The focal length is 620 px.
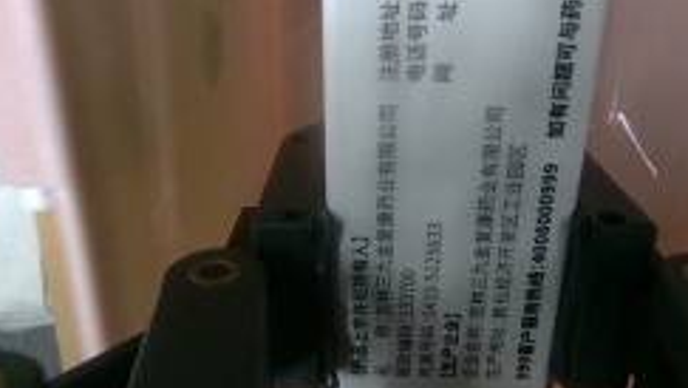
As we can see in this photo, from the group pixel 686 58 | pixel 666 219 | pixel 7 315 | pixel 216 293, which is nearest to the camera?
pixel 216 293

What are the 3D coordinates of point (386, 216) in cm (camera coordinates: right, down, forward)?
(0.5, 0.3, 7.8)

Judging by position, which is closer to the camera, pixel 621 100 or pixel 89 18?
pixel 89 18

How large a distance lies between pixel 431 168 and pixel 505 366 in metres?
0.03

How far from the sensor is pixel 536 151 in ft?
0.24

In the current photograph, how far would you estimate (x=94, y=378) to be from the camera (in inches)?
2.72

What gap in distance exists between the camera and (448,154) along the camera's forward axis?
7.4 cm

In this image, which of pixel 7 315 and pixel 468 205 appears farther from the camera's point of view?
pixel 7 315

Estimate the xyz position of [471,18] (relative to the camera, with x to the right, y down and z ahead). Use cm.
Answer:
(1.4, -1.9, 6.7)

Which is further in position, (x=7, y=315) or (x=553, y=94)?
(x=7, y=315)

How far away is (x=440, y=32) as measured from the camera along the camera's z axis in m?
0.07

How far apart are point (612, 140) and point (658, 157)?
0.02m

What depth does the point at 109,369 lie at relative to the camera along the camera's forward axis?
0.07m

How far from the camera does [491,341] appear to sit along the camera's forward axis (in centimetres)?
8.5

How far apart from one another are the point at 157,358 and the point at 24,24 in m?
0.04

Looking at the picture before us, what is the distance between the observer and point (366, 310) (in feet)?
0.27

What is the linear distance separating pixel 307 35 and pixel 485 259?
5.25 inches

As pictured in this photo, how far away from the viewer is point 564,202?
0.07 meters

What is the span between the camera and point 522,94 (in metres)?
0.07

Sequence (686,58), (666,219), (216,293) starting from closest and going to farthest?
(216,293)
(686,58)
(666,219)

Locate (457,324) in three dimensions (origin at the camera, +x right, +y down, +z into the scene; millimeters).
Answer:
(15, 17, 84)

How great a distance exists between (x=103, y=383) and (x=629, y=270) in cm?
6.3
